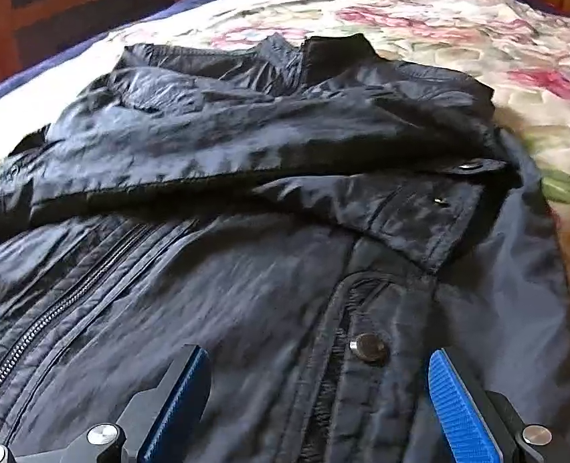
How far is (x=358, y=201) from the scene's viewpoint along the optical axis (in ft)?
0.820

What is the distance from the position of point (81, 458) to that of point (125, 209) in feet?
0.726

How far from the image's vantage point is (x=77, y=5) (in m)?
1.259

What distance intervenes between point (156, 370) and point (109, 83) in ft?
1.326

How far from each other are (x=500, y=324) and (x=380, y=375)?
7.3 centimetres

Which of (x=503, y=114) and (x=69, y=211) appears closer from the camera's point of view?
(x=69, y=211)

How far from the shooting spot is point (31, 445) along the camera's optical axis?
13.3cm

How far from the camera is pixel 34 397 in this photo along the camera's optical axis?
15.1 centimetres

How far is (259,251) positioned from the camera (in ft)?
0.750

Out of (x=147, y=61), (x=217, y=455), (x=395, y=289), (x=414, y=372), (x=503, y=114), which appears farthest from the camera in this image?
(x=147, y=61)

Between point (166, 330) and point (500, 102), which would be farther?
point (500, 102)

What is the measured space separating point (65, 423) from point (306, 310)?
0.124 metres

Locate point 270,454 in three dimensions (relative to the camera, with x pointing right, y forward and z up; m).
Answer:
(-0.007, 0.138, -0.083)

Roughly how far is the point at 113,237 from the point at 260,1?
107.3 cm

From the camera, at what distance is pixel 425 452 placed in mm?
140

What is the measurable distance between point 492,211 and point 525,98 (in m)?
0.325

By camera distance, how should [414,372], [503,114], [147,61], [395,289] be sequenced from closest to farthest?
[414,372], [395,289], [503,114], [147,61]

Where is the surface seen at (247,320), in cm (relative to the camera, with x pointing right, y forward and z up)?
(-1.8, 19.0, -4.1)

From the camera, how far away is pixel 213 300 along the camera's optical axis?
200 millimetres

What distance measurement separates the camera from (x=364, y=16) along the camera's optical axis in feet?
2.873

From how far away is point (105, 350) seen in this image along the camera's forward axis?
17.5 cm

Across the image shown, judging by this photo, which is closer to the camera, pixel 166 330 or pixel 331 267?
pixel 166 330

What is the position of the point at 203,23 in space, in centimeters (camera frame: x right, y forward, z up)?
(-19.7, 85.4, 47.8)
